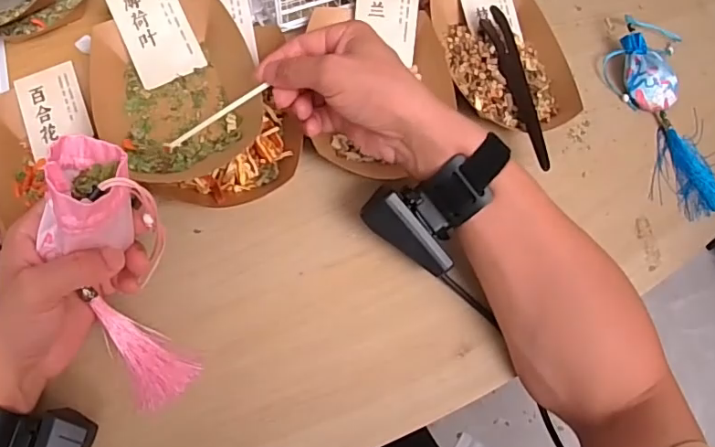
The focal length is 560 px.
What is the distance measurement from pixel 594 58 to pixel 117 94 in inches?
18.04

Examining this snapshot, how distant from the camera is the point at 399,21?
0.47 m

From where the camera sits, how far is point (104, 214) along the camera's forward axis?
27.9 centimetres

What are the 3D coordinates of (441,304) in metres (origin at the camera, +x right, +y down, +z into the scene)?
(0.062, 0.057, 0.400)

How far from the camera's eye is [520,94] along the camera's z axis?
449 mm

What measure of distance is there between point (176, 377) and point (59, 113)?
241mm

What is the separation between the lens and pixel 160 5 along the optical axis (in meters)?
0.41

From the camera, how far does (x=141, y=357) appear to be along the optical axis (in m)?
0.35

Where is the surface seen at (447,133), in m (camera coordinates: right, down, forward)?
(0.057, -0.052, 0.335)

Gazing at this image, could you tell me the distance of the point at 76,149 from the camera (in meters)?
0.30

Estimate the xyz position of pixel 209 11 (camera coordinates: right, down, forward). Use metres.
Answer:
(-0.112, -0.172, 0.420)

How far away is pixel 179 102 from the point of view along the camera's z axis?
0.41m

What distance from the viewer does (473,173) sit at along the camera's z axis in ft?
1.12

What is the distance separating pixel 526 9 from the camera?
50.5 centimetres

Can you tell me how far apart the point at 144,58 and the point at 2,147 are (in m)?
0.14
